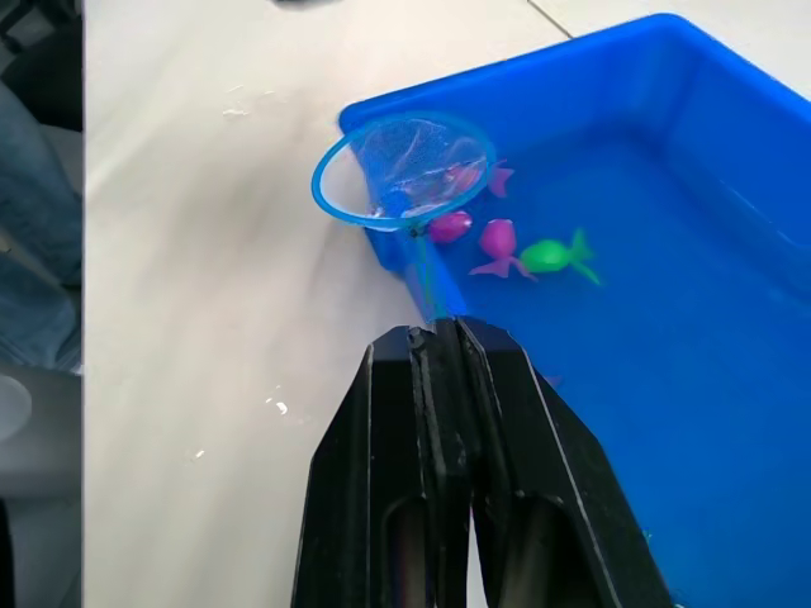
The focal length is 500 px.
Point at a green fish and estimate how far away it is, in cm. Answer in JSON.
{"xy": [548, 256], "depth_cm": 23.8}
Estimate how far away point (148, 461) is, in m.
0.231
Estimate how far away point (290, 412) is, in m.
0.238
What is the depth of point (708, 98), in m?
0.249
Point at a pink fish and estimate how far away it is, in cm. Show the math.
Position in the image: (497, 241)
Endpoints: (502, 276), (508, 221)
Span in the image = √((508 - 502)² + (276 - 221)²) = 55 px
Real span ≈ 2.8 cm
Depth = focal length · real span / span in the image = 500 · 2.8 / 55 = 25.5 cm
